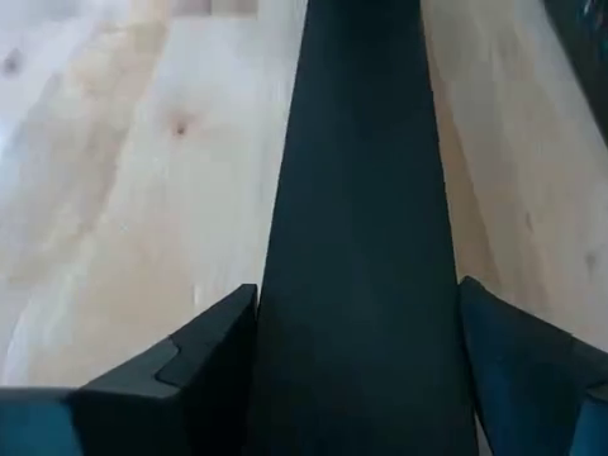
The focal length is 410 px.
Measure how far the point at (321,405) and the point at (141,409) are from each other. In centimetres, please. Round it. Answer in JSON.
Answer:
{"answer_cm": 4}
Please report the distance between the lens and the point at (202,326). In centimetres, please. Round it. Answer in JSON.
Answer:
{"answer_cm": 8}
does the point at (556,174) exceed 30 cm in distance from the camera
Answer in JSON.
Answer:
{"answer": false}
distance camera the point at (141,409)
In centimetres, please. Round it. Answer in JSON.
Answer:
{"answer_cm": 5}
